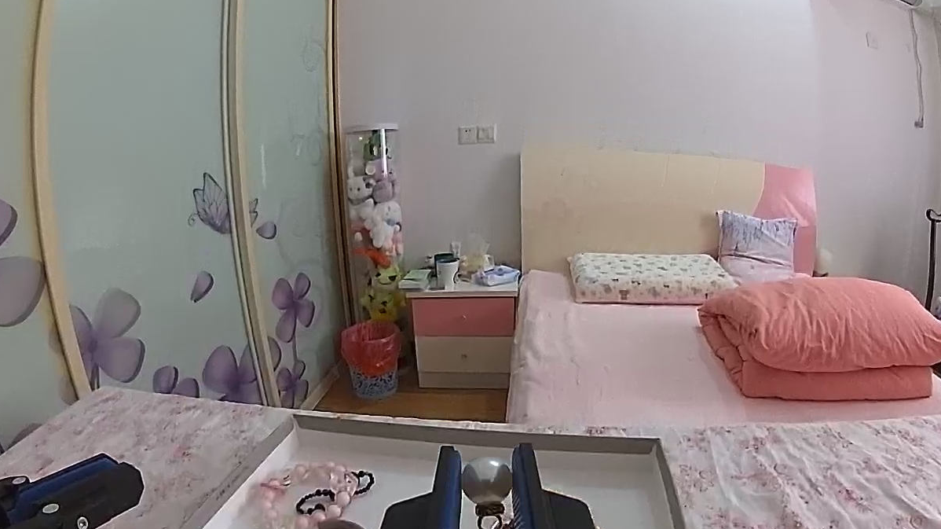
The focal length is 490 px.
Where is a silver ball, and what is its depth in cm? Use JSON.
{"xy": [485, 479], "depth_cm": 11.8}
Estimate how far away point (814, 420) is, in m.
0.965
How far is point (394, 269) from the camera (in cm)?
218.9
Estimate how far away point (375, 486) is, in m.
0.374
